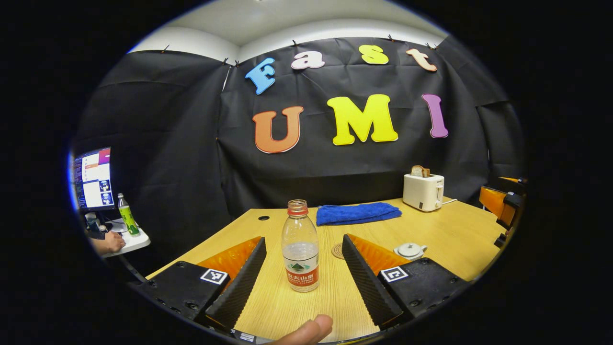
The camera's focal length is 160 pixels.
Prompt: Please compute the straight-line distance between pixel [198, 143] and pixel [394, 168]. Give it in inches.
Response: 41.1 inches

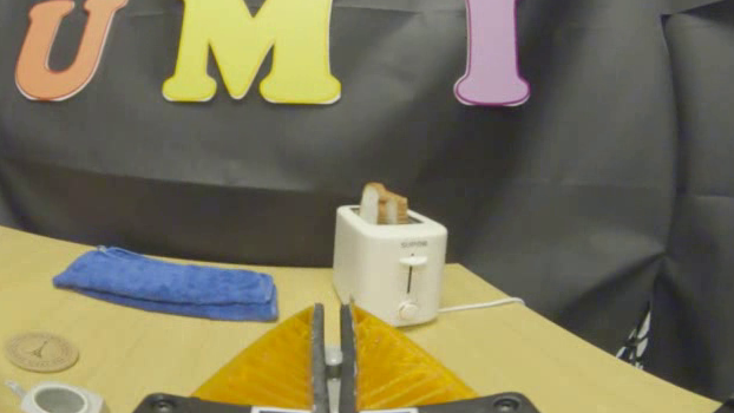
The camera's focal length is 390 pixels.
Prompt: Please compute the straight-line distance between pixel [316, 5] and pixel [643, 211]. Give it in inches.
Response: 34.7 inches

